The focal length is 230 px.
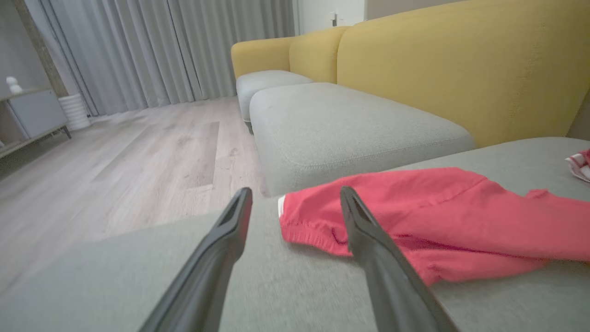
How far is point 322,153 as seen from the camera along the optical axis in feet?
1.78

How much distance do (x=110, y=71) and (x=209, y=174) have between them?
274.3cm

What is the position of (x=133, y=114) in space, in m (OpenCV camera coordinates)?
(-2.023, -0.776, 2.764)

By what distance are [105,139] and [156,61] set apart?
4.711 ft

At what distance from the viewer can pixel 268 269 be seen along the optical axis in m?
0.23

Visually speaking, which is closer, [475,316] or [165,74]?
[475,316]

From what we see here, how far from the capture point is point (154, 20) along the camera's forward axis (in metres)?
2.64

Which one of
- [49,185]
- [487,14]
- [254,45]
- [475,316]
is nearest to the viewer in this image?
[475,316]

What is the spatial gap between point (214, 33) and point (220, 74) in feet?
1.62

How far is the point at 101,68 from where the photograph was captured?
8.827 feet

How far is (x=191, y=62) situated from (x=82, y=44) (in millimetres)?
1236

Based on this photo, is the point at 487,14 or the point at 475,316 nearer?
the point at 475,316

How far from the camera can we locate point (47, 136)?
2155 mm

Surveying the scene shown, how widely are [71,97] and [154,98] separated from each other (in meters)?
0.94

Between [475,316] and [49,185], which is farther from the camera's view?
[49,185]

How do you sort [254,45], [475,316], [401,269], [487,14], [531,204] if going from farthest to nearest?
[254,45] → [487,14] → [531,204] → [475,316] → [401,269]

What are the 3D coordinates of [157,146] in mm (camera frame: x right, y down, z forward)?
(-1034, -226, 1668)

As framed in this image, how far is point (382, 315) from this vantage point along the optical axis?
0.210 ft

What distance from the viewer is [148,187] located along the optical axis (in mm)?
1146

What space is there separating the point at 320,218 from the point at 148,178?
129.8cm

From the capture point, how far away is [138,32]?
2.65m

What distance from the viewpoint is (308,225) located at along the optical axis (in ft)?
0.81

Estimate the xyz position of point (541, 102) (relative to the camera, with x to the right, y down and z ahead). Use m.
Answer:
(0.631, -0.190, 0.543)
